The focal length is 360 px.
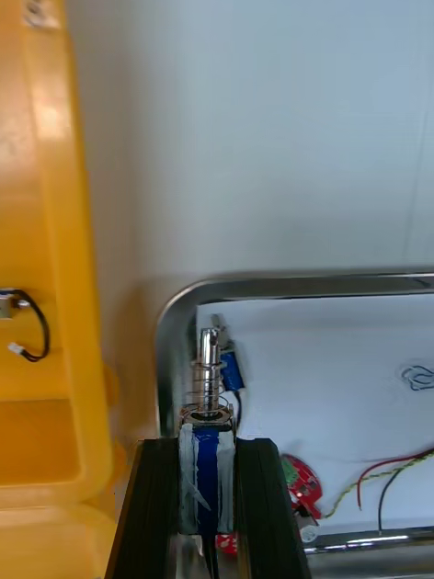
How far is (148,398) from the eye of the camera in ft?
0.82

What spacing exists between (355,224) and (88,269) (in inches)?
6.45

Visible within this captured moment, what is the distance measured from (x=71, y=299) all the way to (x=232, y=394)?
0.14 m

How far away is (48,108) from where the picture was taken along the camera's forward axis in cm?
13.0

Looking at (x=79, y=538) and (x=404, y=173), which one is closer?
(x=79, y=538)

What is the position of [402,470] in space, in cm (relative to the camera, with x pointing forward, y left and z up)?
(29.1, -14.7, -14.4)

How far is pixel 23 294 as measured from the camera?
0.682 feet

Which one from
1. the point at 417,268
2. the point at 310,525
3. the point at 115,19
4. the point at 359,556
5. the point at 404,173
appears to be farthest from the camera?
the point at 359,556

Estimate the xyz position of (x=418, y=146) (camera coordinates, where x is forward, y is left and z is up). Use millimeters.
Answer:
(217, -122, 87)

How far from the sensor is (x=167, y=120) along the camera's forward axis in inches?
7.80

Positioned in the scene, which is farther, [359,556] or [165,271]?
[359,556]

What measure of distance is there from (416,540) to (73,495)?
0.949 feet

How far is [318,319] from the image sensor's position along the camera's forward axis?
0.24 m

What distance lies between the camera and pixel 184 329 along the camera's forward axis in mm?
221

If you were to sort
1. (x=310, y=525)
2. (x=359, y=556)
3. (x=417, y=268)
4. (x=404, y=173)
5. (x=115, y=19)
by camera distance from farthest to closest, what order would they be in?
(x=359, y=556), (x=310, y=525), (x=417, y=268), (x=404, y=173), (x=115, y=19)

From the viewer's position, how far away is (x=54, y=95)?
12.8 cm

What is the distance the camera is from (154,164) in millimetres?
205

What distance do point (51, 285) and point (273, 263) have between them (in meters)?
0.14

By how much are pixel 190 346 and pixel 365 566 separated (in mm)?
234

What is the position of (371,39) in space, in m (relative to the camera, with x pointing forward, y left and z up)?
(0.197, -0.086, 0.139)

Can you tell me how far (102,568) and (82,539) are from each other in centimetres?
2.4

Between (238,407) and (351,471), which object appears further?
(351,471)

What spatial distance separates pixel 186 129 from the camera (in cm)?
20.0
